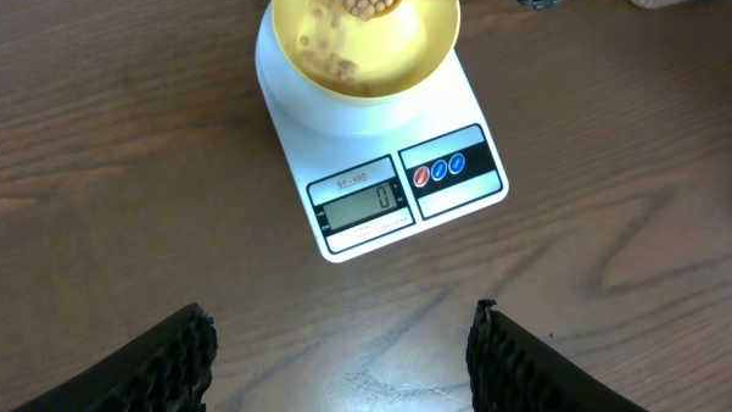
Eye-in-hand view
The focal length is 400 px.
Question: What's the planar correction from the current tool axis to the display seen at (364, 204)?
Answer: 15 millimetres right and 64 millimetres down.

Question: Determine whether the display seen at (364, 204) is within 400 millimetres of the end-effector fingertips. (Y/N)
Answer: Y

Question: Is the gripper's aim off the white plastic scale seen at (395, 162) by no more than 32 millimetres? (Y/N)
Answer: N

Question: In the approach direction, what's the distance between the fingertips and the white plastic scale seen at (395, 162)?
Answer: 204 millimetres forward.

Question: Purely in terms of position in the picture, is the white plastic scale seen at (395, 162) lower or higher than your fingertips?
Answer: Higher.

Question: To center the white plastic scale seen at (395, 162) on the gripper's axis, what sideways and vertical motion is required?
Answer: 37 millimetres right and 38 millimetres down.

